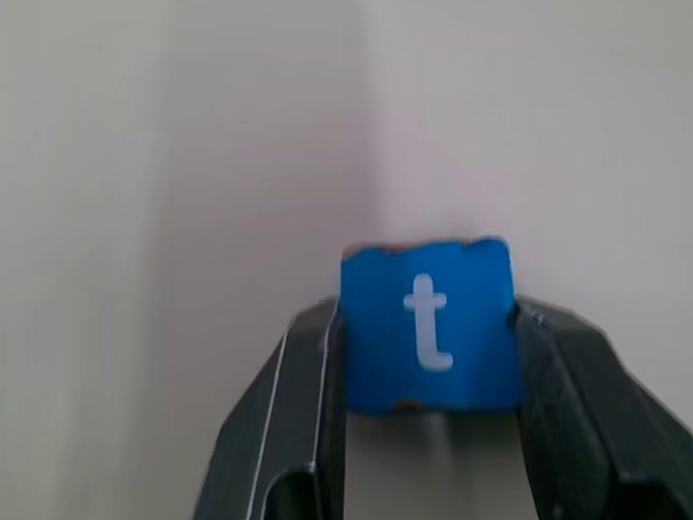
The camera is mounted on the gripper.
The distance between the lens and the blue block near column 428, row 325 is 4 inches.
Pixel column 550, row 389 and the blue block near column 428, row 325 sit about 1 inch from each other.
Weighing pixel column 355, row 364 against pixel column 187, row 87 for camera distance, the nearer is pixel column 355, row 364.
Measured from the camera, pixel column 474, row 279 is 4 inches away.
